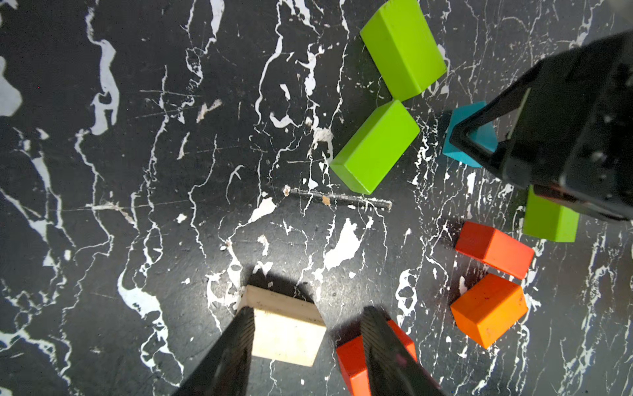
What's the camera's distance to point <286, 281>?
Approximately 175 mm.
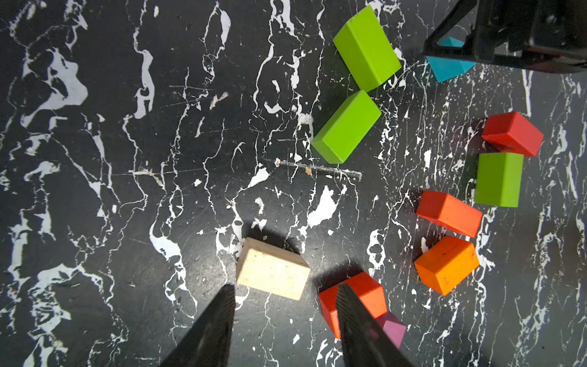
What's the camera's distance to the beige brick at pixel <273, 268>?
Approximately 173 mm.
